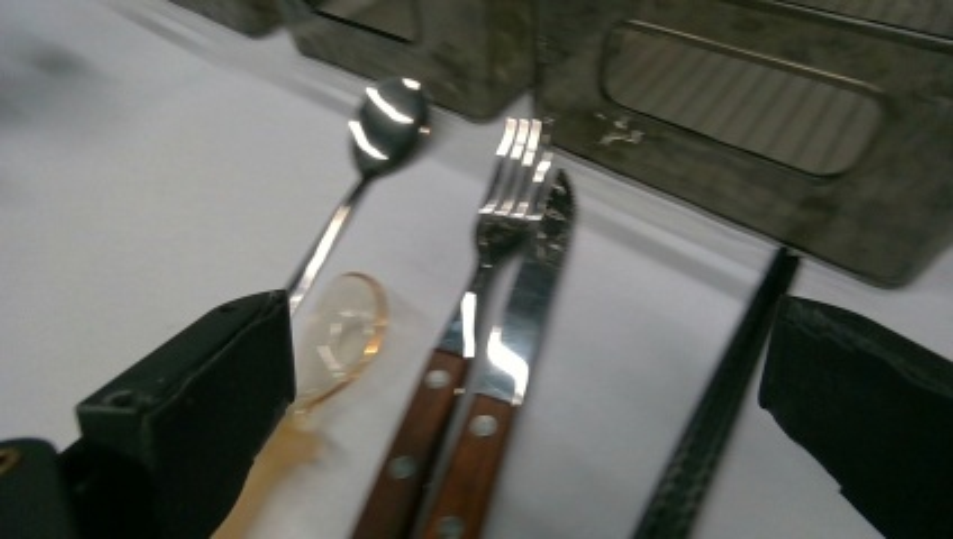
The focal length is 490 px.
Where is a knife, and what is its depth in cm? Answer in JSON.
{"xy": [455, 517], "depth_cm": 12.1}
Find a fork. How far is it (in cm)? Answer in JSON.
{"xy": [506, 216], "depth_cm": 18.8}
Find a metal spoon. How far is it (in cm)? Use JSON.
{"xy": [387, 126], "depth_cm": 21.4}
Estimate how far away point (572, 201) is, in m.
0.192
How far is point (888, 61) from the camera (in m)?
0.119
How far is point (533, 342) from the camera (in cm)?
15.4
